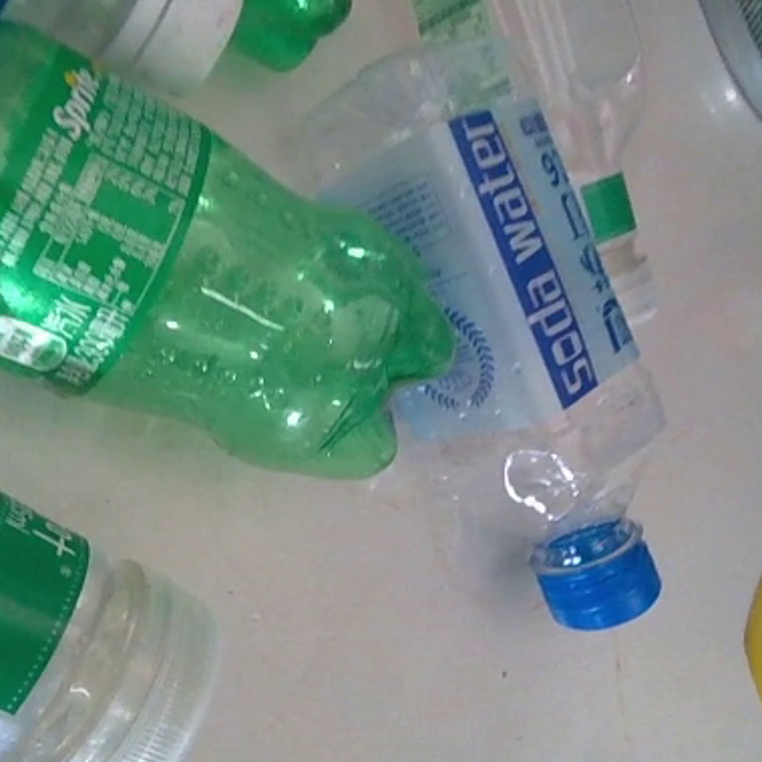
- If the green label near (19,588) and the blue cap near (600,578) traded places, would the green label near (19,588) then be on the left or right of the blue cap near (600,578) in the photo?
- Right
- Listing the green bottle near (19,208) and the blue cap near (600,578) by position from left to right, someone accidentally reversed the order. Which ended up first, the green bottle near (19,208) or the blue cap near (600,578)?
- The blue cap
- In 'the green bottle near (19,208) is ___ the camera than the blue cap near (600,578)', which phrase, farther from or closer to, would make the sentence wrong?
- Farther from
- In top-left-origin pixel coordinates, is the y of the green label near (19,588) minus the y of the green bottle near (19,208) negative or positive?
- Positive
- Using a camera frame where z increases straight out from the lens, is the z value of the green label near (19,588) larger than that of the blue cap near (600,578)?
- No
